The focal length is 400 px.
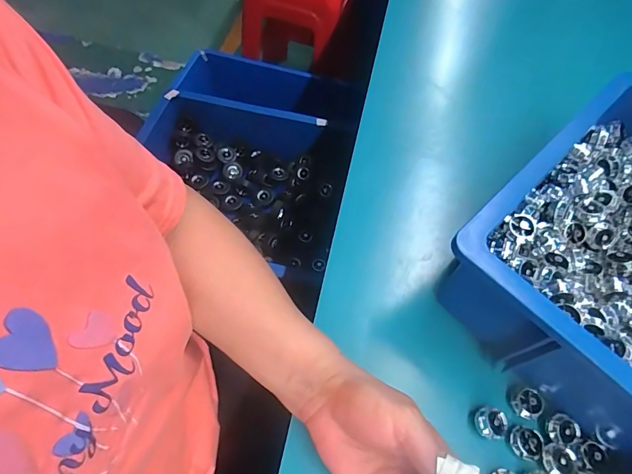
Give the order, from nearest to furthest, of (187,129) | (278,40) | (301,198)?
1. (301,198)
2. (187,129)
3. (278,40)

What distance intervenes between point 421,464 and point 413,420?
0.026 m

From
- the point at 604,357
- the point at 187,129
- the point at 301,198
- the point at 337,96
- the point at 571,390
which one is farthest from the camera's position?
the point at 337,96

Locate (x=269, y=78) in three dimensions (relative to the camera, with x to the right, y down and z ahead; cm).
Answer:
(-15.3, -51.7, 131.6)

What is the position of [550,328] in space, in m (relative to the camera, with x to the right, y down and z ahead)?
(0.155, 0.061, 0.267)

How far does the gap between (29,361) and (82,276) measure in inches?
1.78

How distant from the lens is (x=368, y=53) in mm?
1381

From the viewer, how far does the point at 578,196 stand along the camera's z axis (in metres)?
0.380

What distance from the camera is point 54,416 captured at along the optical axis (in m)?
0.189

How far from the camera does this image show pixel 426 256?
0.409m

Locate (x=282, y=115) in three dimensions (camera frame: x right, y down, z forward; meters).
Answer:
(-0.059, -0.215, 0.714)

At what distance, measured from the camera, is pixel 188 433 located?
1.172 ft

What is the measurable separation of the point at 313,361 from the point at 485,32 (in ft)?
4.336

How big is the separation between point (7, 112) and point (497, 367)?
0.381m

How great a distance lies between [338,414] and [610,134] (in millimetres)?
402

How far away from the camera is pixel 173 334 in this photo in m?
0.270

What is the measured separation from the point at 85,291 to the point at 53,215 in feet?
0.134

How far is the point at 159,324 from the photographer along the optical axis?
0.834ft

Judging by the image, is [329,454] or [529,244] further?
[529,244]

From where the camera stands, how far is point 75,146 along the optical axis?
0.206 metres

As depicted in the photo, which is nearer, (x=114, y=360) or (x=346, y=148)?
(x=114, y=360)

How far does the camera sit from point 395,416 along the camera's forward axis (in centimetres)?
26.3

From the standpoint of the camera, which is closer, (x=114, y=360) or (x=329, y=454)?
(x=114, y=360)
